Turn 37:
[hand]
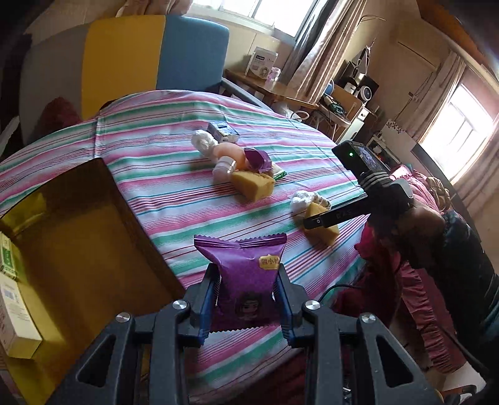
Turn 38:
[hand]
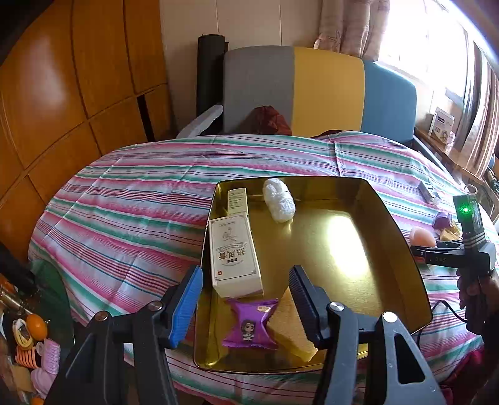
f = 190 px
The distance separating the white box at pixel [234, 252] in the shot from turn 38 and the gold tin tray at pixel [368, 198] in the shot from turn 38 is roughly 25.9 cm.
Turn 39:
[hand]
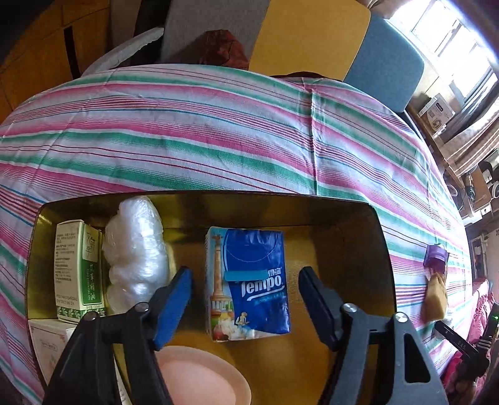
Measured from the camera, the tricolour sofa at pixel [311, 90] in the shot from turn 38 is 77.1 cm away.
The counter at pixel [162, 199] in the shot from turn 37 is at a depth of 27.9 cm.
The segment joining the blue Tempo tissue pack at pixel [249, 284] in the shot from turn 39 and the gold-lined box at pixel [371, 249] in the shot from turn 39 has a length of 10.9 cm.
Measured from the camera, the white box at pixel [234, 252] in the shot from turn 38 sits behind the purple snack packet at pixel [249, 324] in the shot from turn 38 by 4.2 cm.
